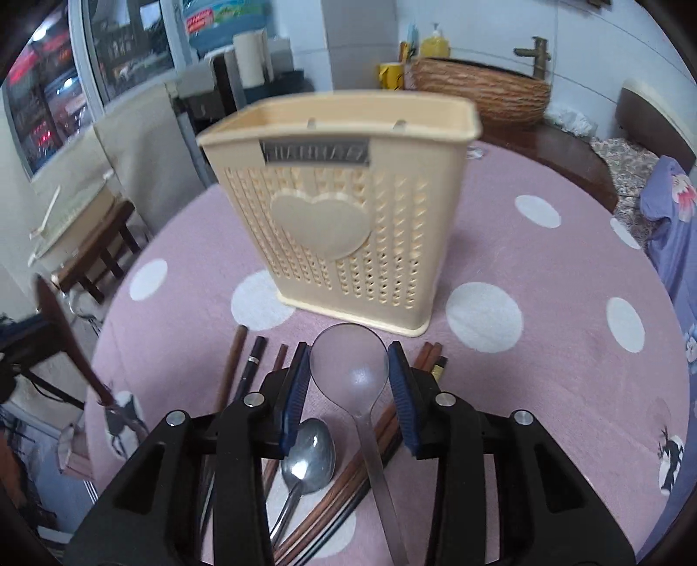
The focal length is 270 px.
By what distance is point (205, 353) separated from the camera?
19.8 centimetres

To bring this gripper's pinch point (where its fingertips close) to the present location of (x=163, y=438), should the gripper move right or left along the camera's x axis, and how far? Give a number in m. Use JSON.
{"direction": "left", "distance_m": 0.054}

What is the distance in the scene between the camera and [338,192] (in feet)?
0.374

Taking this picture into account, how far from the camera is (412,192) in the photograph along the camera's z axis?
101mm

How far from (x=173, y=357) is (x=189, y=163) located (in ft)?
3.082

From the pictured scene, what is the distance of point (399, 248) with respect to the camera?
0.427 ft

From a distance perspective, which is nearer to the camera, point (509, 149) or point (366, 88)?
point (509, 149)

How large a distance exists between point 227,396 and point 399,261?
157 mm

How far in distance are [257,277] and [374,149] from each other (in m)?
0.190

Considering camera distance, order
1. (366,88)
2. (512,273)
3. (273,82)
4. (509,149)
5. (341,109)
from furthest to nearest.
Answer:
(366,88), (273,82), (509,149), (512,273), (341,109)

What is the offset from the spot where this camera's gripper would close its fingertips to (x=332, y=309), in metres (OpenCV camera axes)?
(-0.014, -0.015, 0.076)

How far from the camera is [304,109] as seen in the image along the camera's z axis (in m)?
0.146

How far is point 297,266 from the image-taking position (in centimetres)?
17.5

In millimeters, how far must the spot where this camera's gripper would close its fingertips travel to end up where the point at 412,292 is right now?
53

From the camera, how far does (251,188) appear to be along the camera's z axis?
0.129 metres

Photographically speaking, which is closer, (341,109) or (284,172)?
(284,172)

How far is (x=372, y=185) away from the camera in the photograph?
105mm

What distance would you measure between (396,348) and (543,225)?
0.277 meters

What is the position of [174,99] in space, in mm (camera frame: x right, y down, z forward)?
(-620, -647, 635)

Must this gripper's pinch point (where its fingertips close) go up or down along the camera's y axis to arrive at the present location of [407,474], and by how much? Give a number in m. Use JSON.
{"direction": "down", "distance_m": 0.080}

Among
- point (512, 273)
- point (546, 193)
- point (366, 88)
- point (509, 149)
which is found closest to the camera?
point (512, 273)

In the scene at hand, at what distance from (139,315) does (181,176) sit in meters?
0.844

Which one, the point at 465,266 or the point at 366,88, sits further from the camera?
the point at 366,88

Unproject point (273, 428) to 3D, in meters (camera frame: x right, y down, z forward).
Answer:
(-0.023, 0.044, 0.070)

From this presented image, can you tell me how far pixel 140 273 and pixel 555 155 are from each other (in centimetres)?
76.0

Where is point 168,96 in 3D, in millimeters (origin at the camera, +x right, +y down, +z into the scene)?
(-640, -657, 610)

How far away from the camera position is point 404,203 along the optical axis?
0.107m
